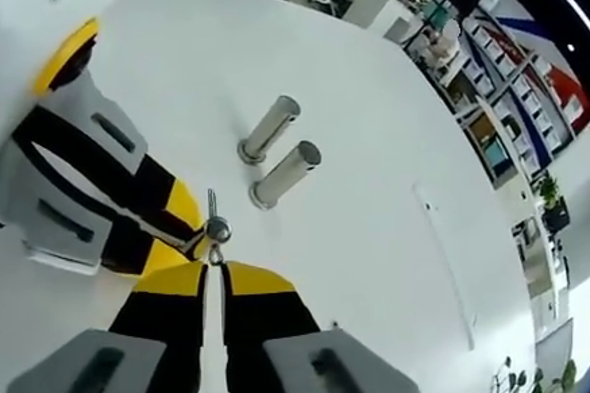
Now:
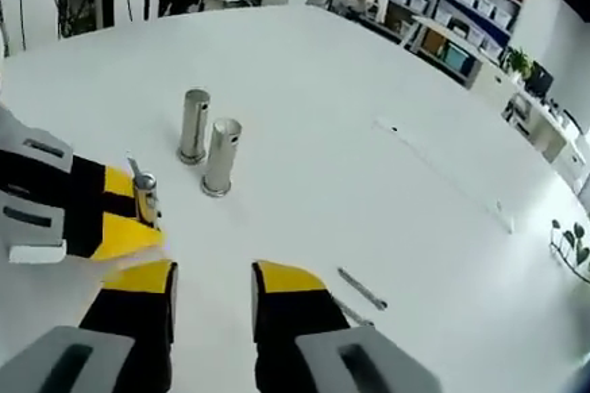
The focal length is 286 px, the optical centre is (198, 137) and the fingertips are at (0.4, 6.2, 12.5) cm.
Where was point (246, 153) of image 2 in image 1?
[308, 181]
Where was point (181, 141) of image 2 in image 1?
[249, 137]
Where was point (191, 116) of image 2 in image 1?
[272, 120]
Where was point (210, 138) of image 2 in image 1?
[286, 154]
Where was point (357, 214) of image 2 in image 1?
[369, 276]
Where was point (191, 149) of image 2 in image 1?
[255, 149]
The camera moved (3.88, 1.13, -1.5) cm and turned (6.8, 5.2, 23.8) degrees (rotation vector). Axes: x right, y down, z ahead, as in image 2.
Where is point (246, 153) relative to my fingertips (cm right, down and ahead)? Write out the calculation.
In image 1: (308, 181)
Lens distortion: too large to triangulate
Estimated depth ≈ 27.0 cm
Right of the camera = (x − centre x) × depth / focal length = (246 − 198) × 27.0 / 286 = 4.5 cm
Down from the camera = (y − centre y) × depth / focal length = (153 − 137) × 27.0 / 286 = 1.5 cm
From the fingertips = (right, down, depth) − fingertips = (4.5, 1.5, 27.0) − (0.4, 6.2, 12.5) = (4.1, -4.7, 14.5) cm
Between the fingers? no
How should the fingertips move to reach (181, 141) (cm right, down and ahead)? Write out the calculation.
In image 1: (249, 137)
Lens distortion: small
With the camera's turn undone = (249, 137) rotated by (-6.8, -5.2, -23.8) degrees = (226, 155)
Parallax in x = 226 − 181 = 45 px
Pixels from centre = 226 − 198 = 28 px
Depth = (focal length × move right − pixels from centre × move ahead) / parallax = (286 × 3.88 − 28 × (-1.5)) / 45 = (1109.68 − (-42)) / 45 = 1151.68 / 45 = 25.6 cm
Right of the camera = (x − centre x) × depth / focal length = (181 − 198) × 25.6 / 286 = -1.5 cm
Down from the camera = (y − centre y) × depth / focal length = (141 − 137) × 25.6 / 286 = 0.4 cm
From the fingertips = (right, down, depth) − fingertips = (-1.5, 0.4, 25.6) − (0.4, 6.2, 12.5) = (-1.9, -5.8, 13.1) cm
Between the fingers? no
